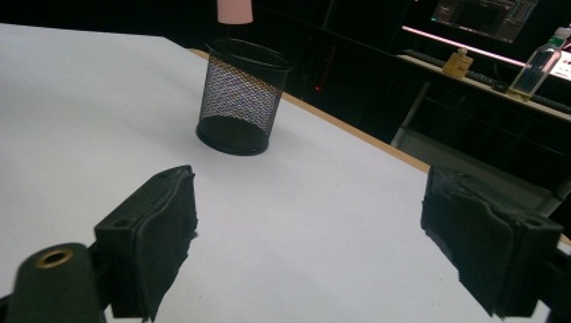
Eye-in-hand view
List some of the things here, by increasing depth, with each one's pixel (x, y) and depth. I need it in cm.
- black mesh pen holder: [244, 82], 26.9 cm
- clear plastic bottle: [546, 57], 102.7 cm
- small yellow bottle: [458, 65], 112.6 cm
- computer monitor: [508, 31], 129.7 cm

